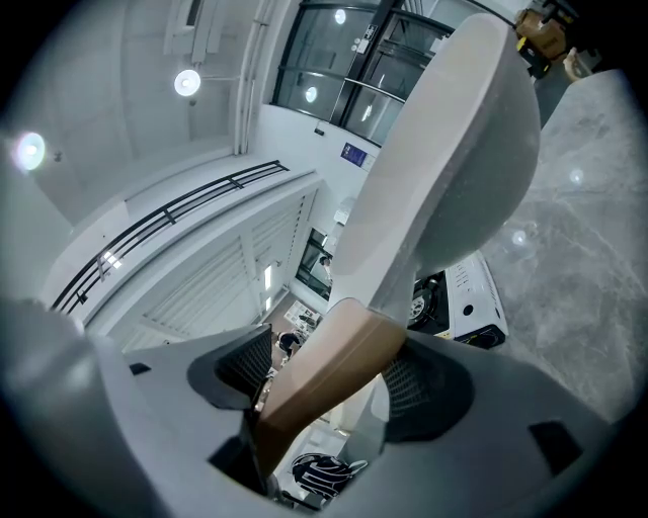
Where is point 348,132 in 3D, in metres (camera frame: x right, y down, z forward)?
(0.408, -2.034, 2.135)

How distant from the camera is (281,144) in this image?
280.3 centimetres

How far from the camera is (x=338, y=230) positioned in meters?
3.04

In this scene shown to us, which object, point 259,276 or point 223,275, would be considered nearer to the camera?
point 223,275

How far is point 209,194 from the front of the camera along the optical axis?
2005 millimetres

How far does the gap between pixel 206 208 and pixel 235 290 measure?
215.3 cm

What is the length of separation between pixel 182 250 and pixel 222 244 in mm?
467

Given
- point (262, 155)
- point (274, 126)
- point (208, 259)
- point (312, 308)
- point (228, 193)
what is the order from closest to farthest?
point (208, 259) → point (228, 193) → point (274, 126) → point (262, 155) → point (312, 308)

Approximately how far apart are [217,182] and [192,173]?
93.7 centimetres

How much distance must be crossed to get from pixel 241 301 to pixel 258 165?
3.34 metres

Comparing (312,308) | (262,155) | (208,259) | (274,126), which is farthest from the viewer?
(312,308)

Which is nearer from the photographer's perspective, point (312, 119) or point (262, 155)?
point (312, 119)

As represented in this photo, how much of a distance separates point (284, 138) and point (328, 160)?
115.1 centimetres

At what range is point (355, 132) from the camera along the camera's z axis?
7.334 feet

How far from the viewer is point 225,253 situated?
2.15m

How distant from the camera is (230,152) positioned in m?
3.00

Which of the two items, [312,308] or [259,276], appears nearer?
[259,276]

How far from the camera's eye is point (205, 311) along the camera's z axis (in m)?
2.42

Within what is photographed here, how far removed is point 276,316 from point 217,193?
4647 mm

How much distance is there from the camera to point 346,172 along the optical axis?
101.22 inches

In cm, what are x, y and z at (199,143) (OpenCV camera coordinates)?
(-304.2, -272.9, 263.0)

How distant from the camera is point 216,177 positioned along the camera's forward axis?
8.013 feet

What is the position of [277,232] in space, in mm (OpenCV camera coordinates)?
(-1027, -493, 3304)
